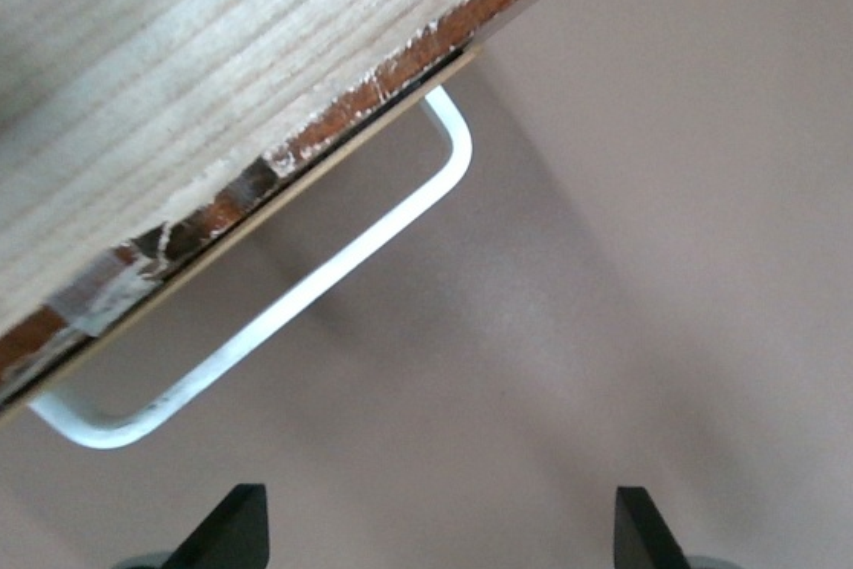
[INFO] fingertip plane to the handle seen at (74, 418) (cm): 3.2
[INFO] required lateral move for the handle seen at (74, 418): left
